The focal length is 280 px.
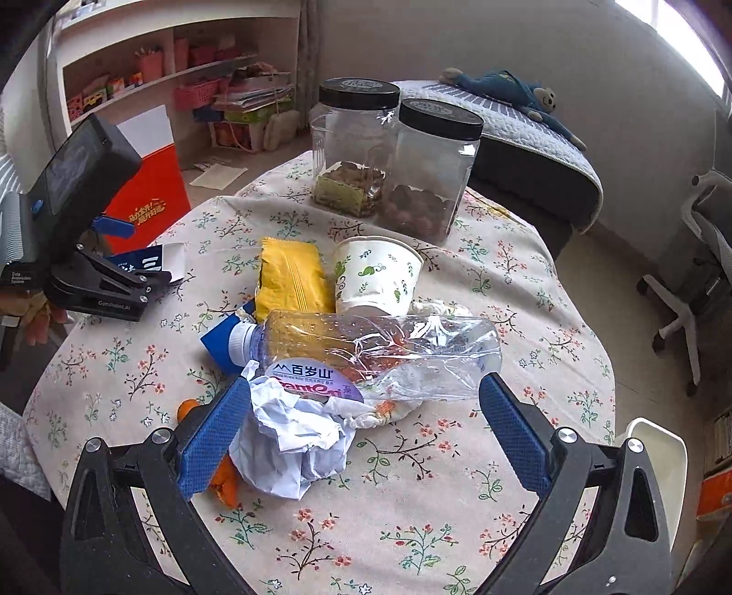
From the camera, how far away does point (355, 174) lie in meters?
0.312

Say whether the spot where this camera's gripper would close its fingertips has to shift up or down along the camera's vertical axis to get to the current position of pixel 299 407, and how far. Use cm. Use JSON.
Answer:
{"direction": "down", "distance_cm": 2.1}

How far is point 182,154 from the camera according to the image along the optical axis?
3.309 feet

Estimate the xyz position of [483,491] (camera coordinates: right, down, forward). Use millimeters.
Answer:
(91, 149, 169)

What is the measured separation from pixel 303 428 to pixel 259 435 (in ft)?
0.173

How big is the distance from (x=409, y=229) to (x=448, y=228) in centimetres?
4.8

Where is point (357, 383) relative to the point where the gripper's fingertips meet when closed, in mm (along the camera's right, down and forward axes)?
(-6, 12, 30)

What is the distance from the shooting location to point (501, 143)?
0.437 metres

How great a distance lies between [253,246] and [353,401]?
0.217 m

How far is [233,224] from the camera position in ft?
1.071

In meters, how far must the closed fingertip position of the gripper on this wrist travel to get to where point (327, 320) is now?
0.062

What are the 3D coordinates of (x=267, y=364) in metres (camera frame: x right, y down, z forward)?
(-0.058, 0.038, 0.157)

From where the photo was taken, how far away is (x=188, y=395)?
0.191 meters

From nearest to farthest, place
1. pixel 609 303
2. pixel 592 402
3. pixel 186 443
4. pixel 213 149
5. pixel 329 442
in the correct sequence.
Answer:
pixel 186 443
pixel 329 442
pixel 592 402
pixel 609 303
pixel 213 149

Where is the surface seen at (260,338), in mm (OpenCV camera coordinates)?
(-70, 25, 177)

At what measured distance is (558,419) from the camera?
207 mm

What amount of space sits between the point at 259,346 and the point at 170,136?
63.4 centimetres

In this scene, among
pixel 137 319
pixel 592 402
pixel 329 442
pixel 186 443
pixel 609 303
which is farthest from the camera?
pixel 609 303

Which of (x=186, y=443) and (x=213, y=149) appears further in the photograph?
(x=213, y=149)

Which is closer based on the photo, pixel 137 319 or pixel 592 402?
pixel 137 319

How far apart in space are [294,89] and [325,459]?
1337 mm

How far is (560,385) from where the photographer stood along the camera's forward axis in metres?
0.230

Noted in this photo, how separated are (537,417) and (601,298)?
0.984 metres

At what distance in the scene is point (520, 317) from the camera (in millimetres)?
281

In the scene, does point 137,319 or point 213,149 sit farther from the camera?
point 213,149

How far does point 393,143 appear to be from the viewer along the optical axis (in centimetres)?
26.6

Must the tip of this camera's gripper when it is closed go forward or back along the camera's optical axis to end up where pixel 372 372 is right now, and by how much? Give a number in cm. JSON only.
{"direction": "forward", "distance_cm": 3.2}
